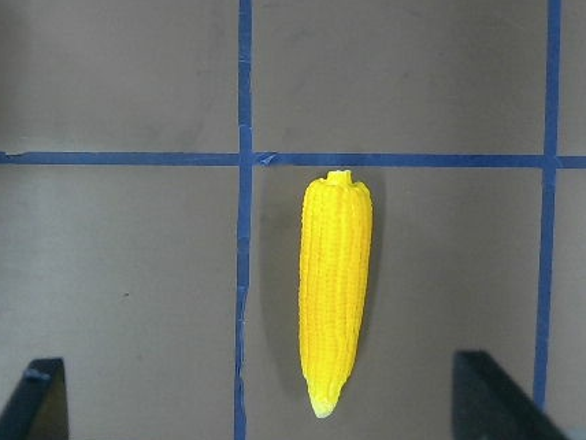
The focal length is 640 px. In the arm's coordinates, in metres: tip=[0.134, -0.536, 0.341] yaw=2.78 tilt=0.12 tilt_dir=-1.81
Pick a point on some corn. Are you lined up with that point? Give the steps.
Corn: pixel (337, 206)
Going straight down, the gripper lands at: (234, 218)
Offset right in the image ≈ 0.074 m
Offset up in the image ≈ 0.012 m
Image right, in the arm's axes = (cos(yaw), sin(yaw)) = (cos(2.78), sin(2.78)) = (-0.935, 0.354)
Image up, in the arm's axes = (-sin(yaw), cos(yaw)) = (-0.354, -0.935)
Move = offset right × image right + offset up × image up = 0.074 × (-0.935, 0.354) + 0.012 × (-0.354, -0.935) = (-0.073, 0.015) m
Target = tip + move = (0.134, -0.536) + (-0.073, 0.015) = (0.061, -0.521) m
Length of the move = √((-0.073)² + 0.015²) = 0.075 m
Lined up (within 0.02 m)? 0.075 ≥ 0.02, so no
